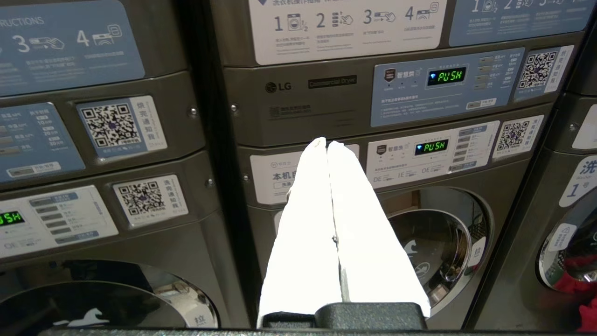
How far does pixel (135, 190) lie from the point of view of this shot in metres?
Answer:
0.499 metres
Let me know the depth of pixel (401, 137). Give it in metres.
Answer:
0.553 metres
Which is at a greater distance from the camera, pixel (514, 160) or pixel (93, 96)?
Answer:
Pixel (514, 160)
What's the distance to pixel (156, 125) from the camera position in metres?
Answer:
0.455 metres
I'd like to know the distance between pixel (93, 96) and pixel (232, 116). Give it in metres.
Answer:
0.190 metres
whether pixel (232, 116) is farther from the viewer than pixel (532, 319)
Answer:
No
